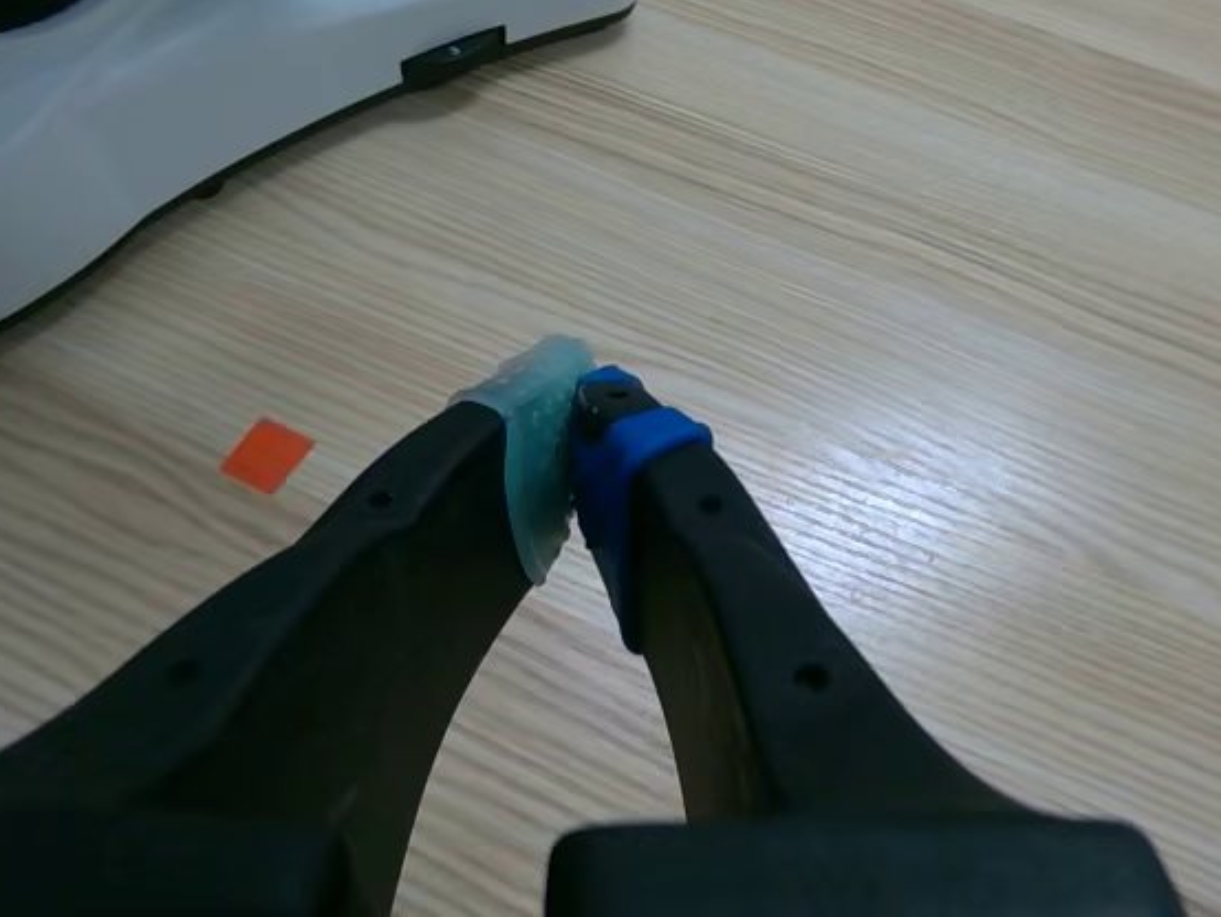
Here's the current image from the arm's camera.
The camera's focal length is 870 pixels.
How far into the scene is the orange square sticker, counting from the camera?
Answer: about 25.0 centimetres
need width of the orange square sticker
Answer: about 2.0 centimetres
